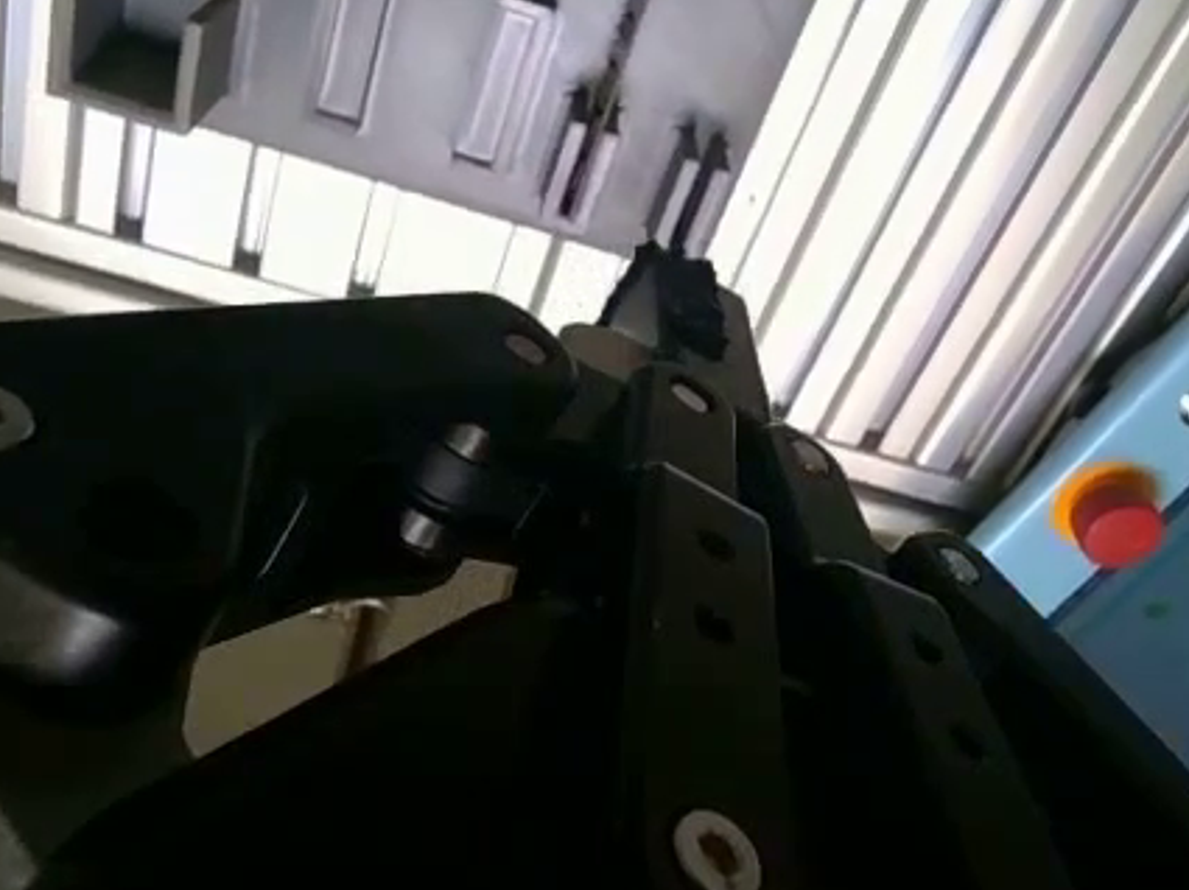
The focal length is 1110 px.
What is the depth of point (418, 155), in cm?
34.8
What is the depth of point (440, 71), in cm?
33.4
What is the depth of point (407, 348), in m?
0.101
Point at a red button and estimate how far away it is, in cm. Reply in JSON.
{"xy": [1114, 524], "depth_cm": 37.5}
